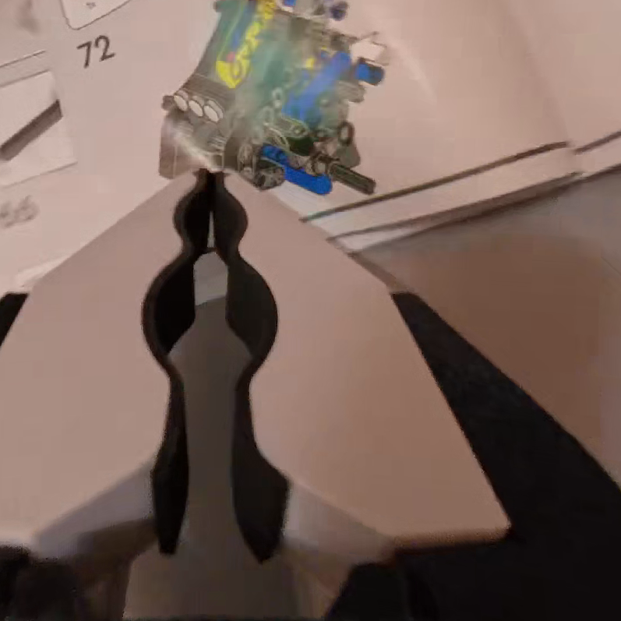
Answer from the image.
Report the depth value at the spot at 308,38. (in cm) 13.7 centimetres.
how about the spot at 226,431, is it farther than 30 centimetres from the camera Nope.
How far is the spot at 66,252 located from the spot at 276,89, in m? 0.065 metres.
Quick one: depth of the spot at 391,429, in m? 0.080 metres.
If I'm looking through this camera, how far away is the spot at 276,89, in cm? 14.0 centimetres.
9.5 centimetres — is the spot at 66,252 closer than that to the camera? Nope.
